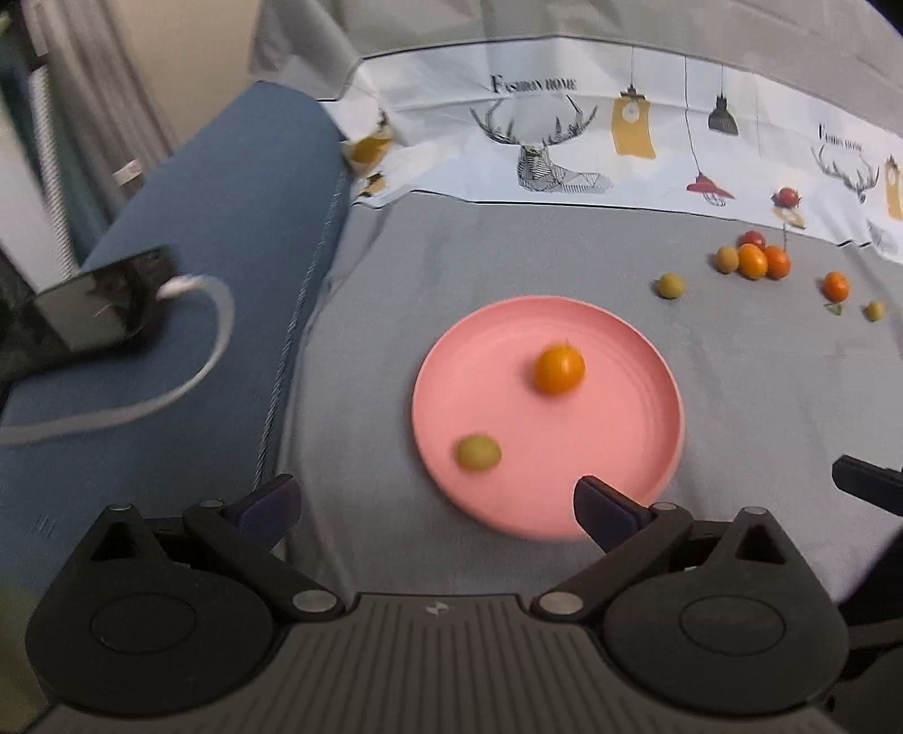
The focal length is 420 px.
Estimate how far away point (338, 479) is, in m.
0.282
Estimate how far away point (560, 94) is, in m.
0.472
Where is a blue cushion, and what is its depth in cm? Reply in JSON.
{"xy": [249, 207], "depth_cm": 29.7}
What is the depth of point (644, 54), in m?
0.414
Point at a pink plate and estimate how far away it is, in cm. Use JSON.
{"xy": [616, 427], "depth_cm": 28.9}
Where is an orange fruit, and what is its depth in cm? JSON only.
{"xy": [559, 370], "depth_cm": 29.1}
